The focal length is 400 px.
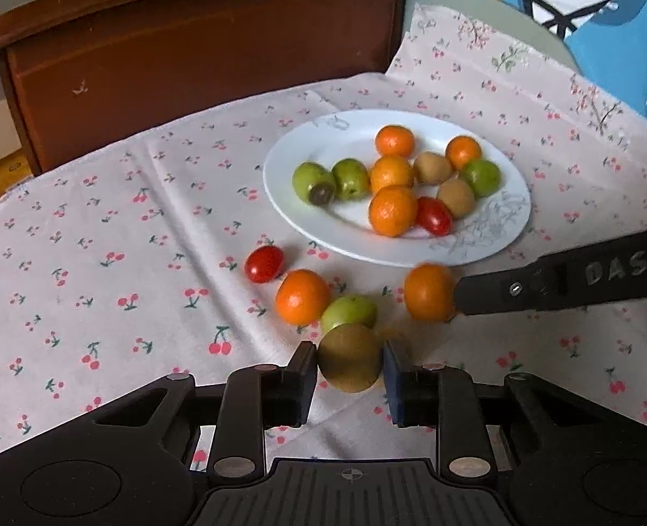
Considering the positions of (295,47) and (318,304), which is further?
(295,47)

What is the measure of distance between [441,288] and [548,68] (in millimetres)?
277

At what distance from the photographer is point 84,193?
0.972 ft

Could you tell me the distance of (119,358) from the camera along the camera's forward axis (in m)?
0.195

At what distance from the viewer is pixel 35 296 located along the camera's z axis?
0.722ft

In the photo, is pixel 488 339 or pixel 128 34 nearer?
pixel 488 339

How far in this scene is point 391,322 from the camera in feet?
0.706

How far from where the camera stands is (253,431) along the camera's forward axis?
74 mm

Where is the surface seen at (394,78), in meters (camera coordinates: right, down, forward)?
(0.085, -0.229, 0.458)

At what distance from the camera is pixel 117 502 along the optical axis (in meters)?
0.050

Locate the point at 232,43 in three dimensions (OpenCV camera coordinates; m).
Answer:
(-0.094, -0.217, 0.352)

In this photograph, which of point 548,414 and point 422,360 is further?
point 422,360

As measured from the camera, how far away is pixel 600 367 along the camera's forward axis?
0.184 metres

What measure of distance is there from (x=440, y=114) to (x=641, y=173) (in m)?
0.224

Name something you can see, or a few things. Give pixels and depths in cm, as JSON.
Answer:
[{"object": "polished wooden headboard", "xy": [202, 43], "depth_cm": 33.4}]

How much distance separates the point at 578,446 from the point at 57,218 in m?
0.349

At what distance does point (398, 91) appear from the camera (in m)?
0.438

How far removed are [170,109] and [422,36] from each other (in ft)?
0.992
